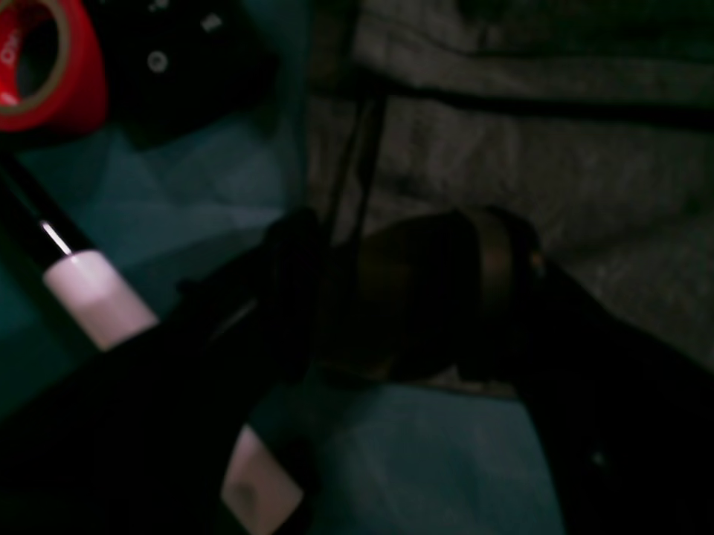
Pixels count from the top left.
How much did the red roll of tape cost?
The photo doesn't show what the tape cost, so I can't tell.
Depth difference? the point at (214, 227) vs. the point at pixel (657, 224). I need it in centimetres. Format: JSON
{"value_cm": 2.7}
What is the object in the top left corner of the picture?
It is a roll of red tape.
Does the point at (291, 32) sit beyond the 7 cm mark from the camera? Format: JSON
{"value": true}
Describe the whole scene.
In a dimly lit view, a piece of dark grey fabric lies on a blue-green surface, with dark gripper fingers in front of it. A roll of red tape and a black object are at the upper left, and a black and white rod-like object runs diagonally along the left side.
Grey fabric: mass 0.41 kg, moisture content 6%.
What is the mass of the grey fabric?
0.41 kg
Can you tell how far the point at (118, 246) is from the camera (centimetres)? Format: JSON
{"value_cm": 13.5}
